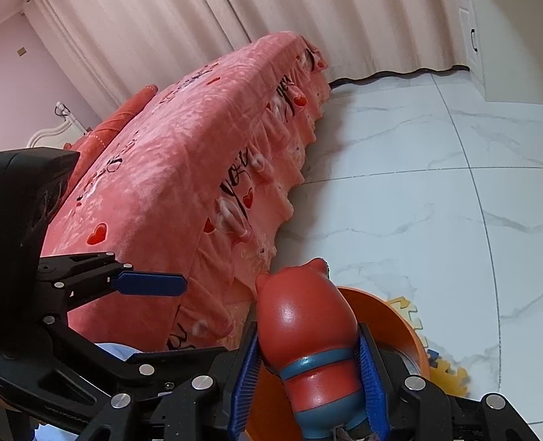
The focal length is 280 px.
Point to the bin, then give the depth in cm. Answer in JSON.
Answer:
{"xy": [400, 321], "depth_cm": 24.1}

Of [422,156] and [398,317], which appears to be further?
[422,156]

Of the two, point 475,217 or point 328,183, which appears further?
point 328,183

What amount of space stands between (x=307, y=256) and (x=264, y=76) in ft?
1.947

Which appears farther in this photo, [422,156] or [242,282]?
[422,156]

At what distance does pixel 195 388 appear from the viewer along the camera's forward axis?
0.234 feet

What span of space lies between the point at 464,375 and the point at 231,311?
55.4cm

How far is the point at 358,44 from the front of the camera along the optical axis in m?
1.343

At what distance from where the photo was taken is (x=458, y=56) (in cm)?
114.2

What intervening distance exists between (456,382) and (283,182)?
2.472 feet

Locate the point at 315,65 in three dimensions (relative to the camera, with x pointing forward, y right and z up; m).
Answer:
(1.181, 0.187, 0.755)

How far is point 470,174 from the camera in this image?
29.08 inches

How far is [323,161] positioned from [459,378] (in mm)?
924

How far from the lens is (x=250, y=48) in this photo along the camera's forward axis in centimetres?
94.0

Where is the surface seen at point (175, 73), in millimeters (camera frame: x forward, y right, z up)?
(1769, -722, 1095)

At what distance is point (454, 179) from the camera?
29.88 inches

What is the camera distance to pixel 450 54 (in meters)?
1.163

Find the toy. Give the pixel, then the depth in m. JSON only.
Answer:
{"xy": [305, 329], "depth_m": 0.093}

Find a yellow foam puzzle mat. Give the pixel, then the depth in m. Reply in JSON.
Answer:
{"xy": [449, 369], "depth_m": 0.435}

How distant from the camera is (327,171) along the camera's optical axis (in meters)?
1.059

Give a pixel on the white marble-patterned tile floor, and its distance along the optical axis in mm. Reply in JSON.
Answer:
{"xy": [441, 180], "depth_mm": 782}
